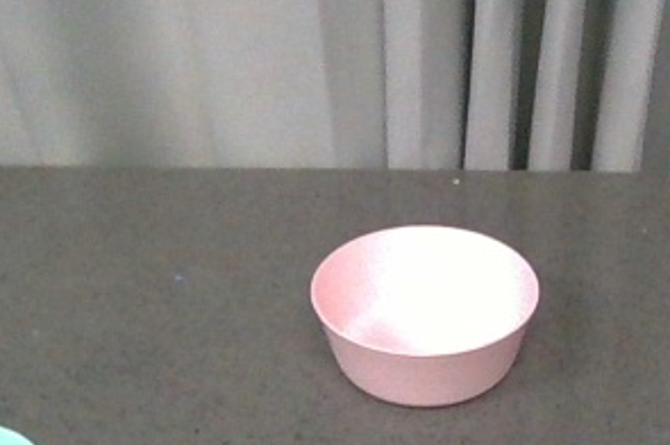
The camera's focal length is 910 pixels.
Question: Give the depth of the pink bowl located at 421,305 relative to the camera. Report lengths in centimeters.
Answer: Around 52.8 centimeters.

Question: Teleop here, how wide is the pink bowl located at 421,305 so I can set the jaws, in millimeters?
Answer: Around 113 millimeters.

